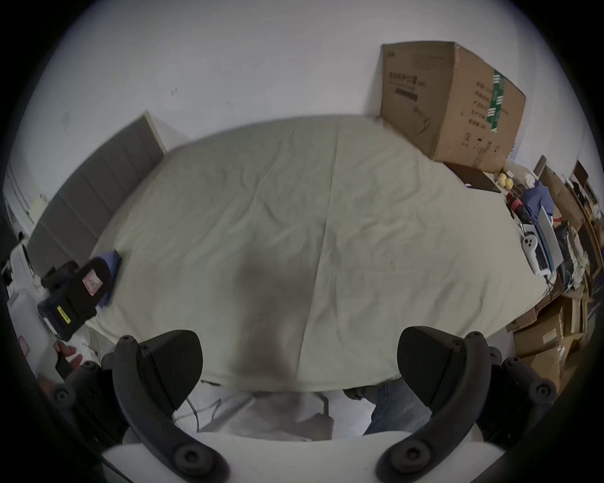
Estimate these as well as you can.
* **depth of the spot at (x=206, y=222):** 41 centimeters
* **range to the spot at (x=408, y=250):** 32 centimeters
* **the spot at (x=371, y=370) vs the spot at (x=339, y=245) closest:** the spot at (x=371, y=370)
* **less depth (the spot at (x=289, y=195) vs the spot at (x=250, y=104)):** the spot at (x=289, y=195)
